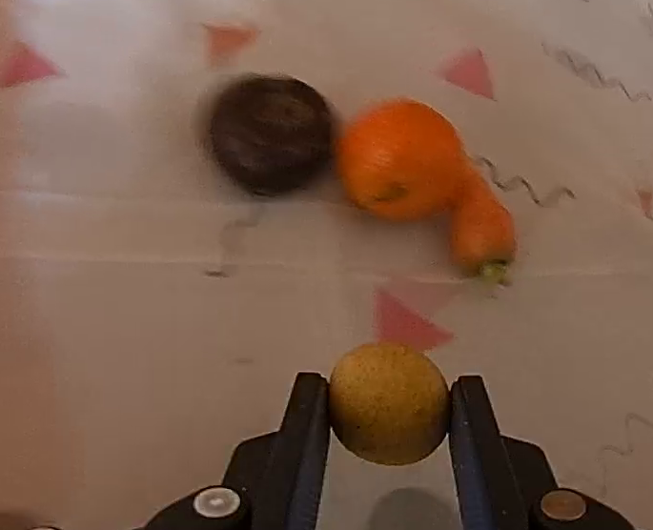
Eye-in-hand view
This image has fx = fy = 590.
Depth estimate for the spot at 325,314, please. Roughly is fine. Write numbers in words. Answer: seventeen centimetres
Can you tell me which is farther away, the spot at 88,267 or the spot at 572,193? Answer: the spot at 572,193
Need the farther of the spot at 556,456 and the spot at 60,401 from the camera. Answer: the spot at 556,456
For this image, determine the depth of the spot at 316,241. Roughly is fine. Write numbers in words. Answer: eighteen centimetres
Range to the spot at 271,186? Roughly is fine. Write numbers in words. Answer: eighteen centimetres
